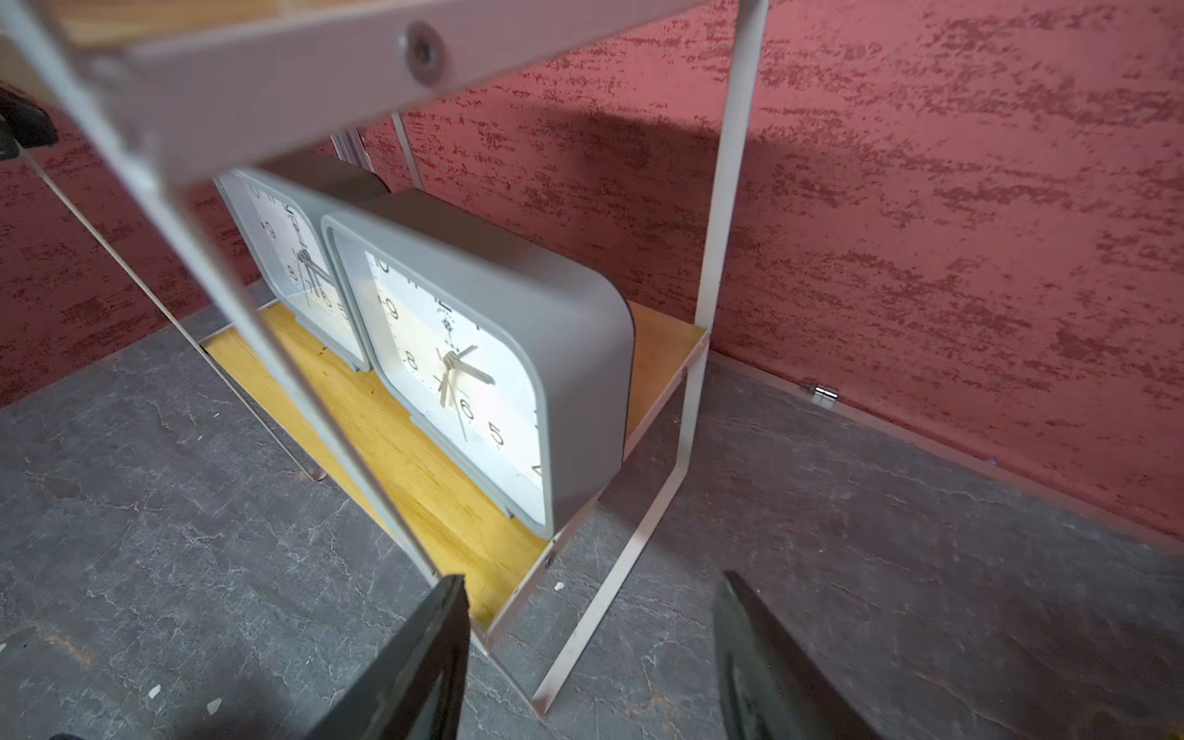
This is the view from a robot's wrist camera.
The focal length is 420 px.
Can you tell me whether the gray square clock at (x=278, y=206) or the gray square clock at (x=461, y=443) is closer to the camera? Going with the gray square clock at (x=461, y=443).
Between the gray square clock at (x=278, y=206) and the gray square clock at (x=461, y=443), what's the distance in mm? Around 167 millimetres, point to point.
